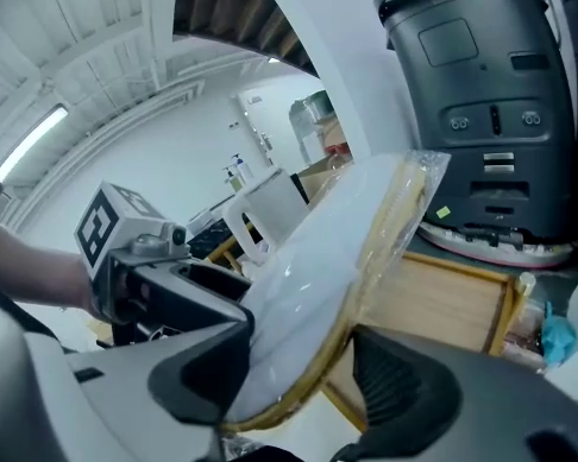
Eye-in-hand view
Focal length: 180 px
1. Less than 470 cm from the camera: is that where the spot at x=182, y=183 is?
Yep.
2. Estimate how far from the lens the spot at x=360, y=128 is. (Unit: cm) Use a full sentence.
Looking through the camera, the spot at x=360, y=128 is about 57.7 cm away.
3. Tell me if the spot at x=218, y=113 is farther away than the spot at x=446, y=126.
Yep.
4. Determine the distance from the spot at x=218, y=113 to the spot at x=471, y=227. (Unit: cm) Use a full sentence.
The 3D distance between the spot at x=218, y=113 and the spot at x=471, y=227 comes to 357.1 cm.
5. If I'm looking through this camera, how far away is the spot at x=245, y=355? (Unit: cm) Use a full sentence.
The spot at x=245, y=355 sits 8.1 cm from the camera.
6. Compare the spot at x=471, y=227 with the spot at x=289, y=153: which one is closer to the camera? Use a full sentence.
Of the two, the spot at x=471, y=227 and the spot at x=289, y=153, the one nearest the camera is the spot at x=471, y=227.
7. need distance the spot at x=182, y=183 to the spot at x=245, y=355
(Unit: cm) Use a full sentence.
Measured in 3D, the distance from the spot at x=182, y=183 to the spot at x=245, y=355 is 316.9 cm.
